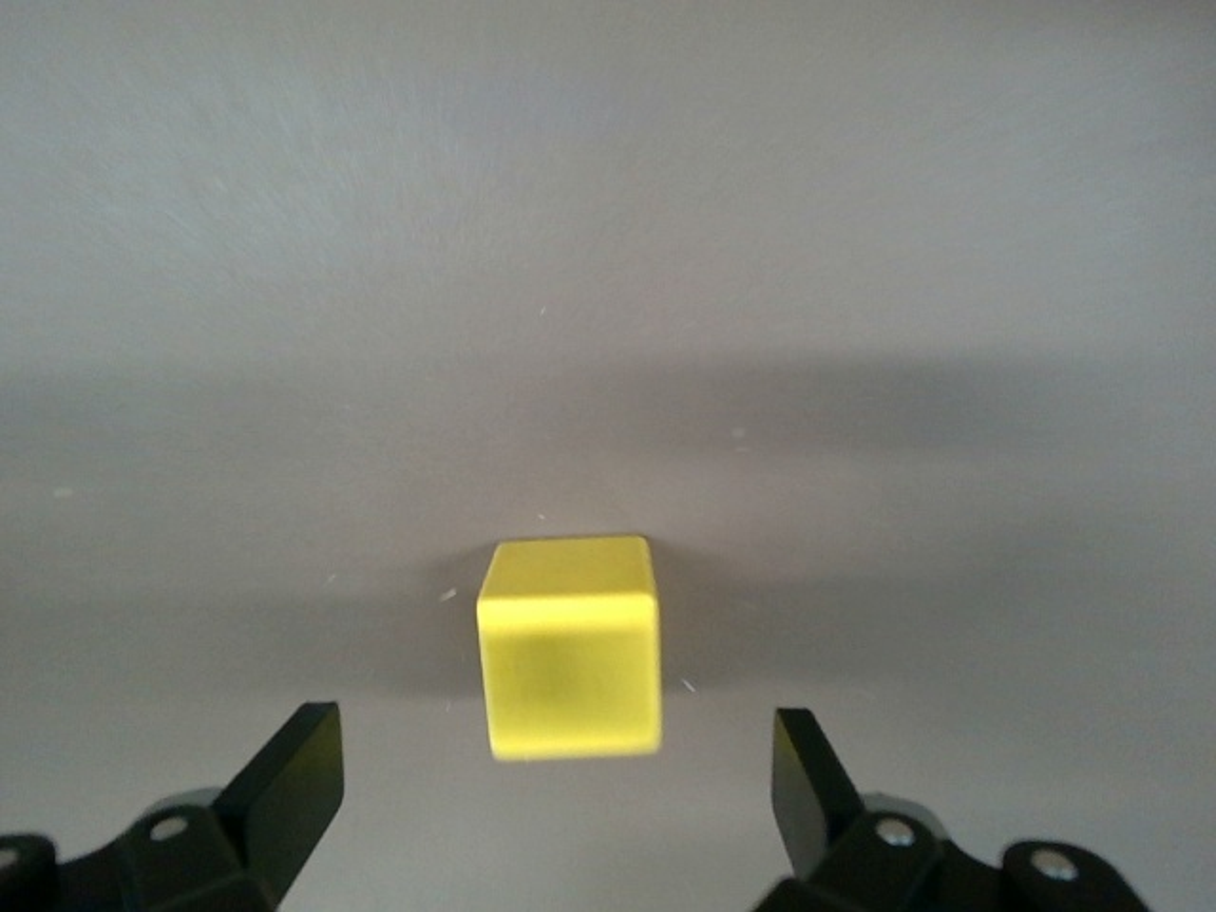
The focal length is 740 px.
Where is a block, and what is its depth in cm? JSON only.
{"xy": [567, 607], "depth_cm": 20.1}
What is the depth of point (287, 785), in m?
0.12
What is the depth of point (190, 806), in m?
0.11
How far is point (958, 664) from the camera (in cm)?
26.7
